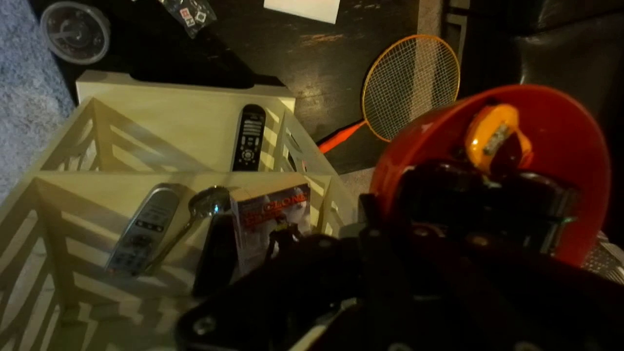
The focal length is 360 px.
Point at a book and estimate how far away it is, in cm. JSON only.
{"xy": [273, 215], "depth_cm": 49.5}
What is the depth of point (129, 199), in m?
0.465
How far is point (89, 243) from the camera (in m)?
0.481
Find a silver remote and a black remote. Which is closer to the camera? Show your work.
Silver remote: pixel (146, 229), depth ≈ 47.1 cm
Black remote: pixel (249, 139), depth ≈ 78.4 cm
Comparison: 47.1 < 78.4
Closer: silver remote
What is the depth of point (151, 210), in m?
0.459
